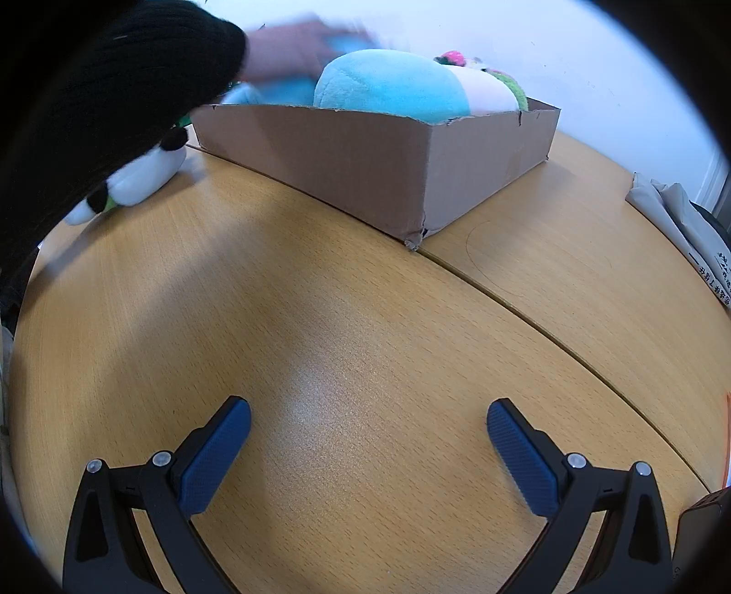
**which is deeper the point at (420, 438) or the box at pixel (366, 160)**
The box at pixel (366, 160).

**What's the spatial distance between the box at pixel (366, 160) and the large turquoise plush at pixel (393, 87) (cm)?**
5.7 cm.

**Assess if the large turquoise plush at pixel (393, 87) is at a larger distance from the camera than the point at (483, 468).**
Yes.

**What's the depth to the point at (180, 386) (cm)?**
11.7 cm.

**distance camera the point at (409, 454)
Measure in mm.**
103 mm.

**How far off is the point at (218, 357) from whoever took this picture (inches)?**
5.1 in.

